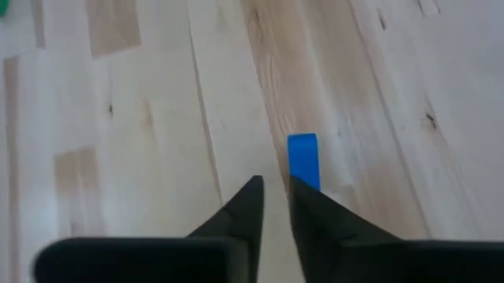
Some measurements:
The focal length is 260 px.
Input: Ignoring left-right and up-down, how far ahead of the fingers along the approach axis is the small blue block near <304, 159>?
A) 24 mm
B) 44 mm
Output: B
